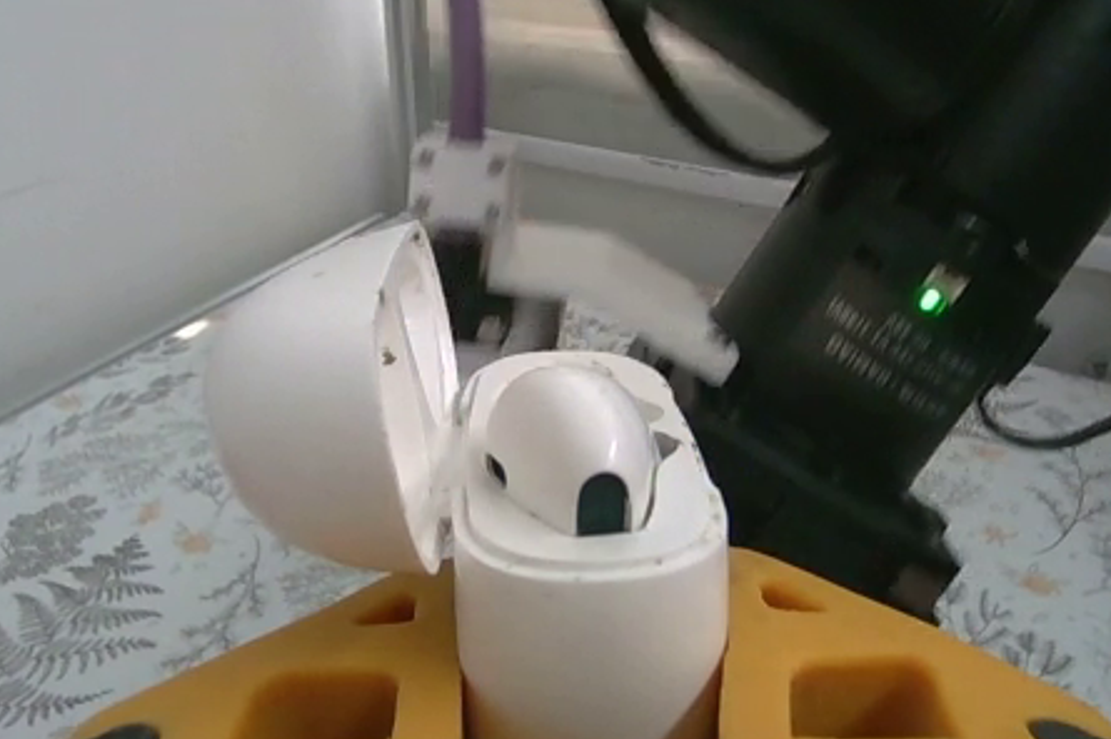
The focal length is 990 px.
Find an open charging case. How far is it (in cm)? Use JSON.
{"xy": [530, 610], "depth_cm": 6.5}
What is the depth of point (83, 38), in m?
0.715
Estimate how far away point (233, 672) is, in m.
0.069
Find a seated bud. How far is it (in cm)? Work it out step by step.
Pixel: (560, 453)
Edge pixels: (485, 449), (657, 449)
Apparent size = 657 - 485 = 172 px
Physical size: about 1.3 cm
Distance = focal length * physical size / apparent size = 990 * 1.3 / 172 = 7.5 cm
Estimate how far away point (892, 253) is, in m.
0.189
